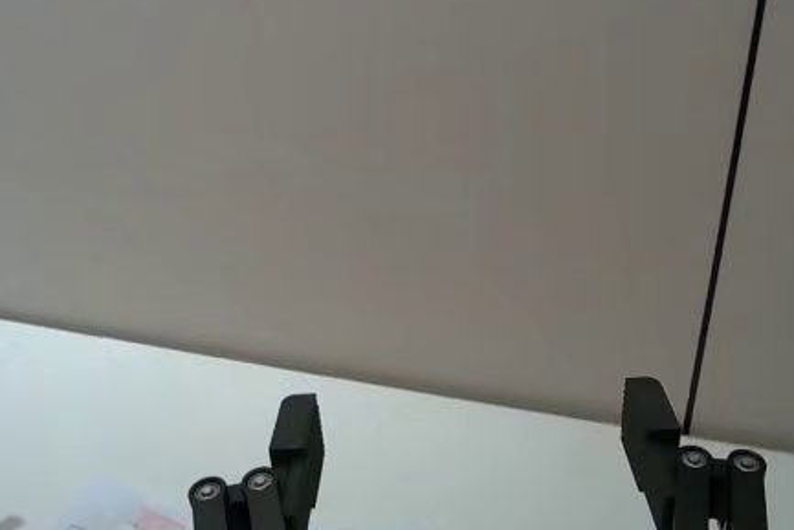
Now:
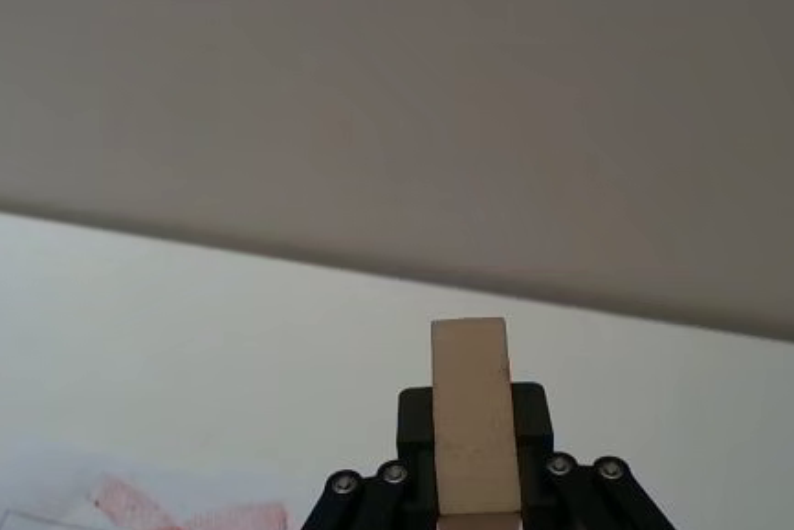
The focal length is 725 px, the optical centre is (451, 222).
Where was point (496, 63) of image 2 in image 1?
[432, 236]
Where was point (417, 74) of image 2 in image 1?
[383, 243]
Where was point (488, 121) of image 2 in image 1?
[427, 275]
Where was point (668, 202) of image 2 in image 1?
[544, 332]
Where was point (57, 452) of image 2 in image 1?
[110, 491]
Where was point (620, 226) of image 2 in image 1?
[516, 351]
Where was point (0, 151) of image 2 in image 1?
[82, 298]
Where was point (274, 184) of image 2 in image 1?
[280, 322]
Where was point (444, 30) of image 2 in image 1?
[401, 215]
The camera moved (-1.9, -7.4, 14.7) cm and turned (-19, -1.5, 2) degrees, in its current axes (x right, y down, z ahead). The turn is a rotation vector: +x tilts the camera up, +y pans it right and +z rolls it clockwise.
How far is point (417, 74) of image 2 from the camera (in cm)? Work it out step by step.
In image 1: (383, 243)
Lens distortion: small
Without the rotation = (383, 243) rotated by (19, 1.5, -2) degrees = (396, -2)
Disparity in y = -2 - 74 = -76 px
Pixels from centre = -2 - 222 = -224 px
Depth = (focal length · move down - pixels from centre · move ahead) / disparity = (725 · (-7.4) - (-224) · 14.7) / (-76) = (-5365 - (-3292.8)) / (-76) = -2072.2 / (-76) = 27.3 cm
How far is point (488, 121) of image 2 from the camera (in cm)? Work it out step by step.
In image 1: (427, 275)
Lens distortion: small
Without the rotation = (427, 275) rotated by (19, 1.5, -2) degrees = (443, 31)
Disparity in y = 31 - 121 = -90 px
Pixels from centre = 31 - 222 = -191 px
Depth = (focal length · move down - pixels from centre · move ahead) / disparity = (725 · (-7.4) - (-191) · 14.7) / (-90) = (-5365 - (-2807.7)) / (-90) = -2557.3 / (-90) = 28.4 cm
